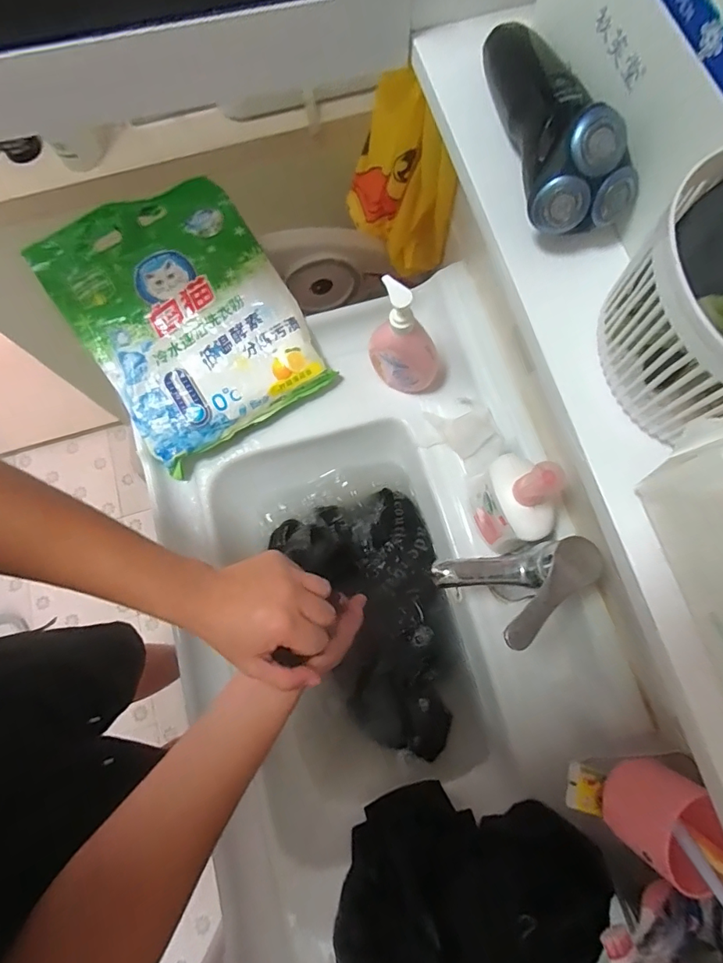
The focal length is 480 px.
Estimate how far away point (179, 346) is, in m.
0.60
